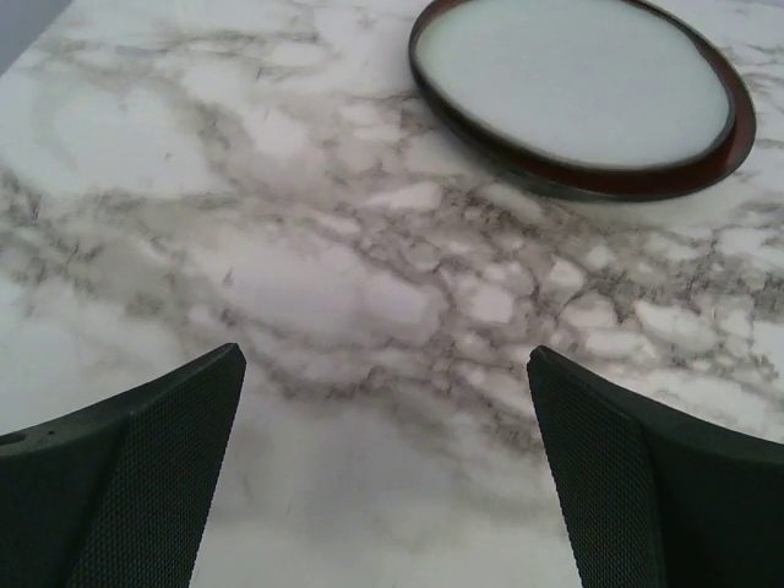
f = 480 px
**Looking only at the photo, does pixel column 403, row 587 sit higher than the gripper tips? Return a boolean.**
false

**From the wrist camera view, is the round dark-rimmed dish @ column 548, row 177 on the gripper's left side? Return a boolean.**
false

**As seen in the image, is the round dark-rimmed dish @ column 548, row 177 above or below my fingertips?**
above

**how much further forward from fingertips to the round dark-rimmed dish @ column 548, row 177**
11.1 cm

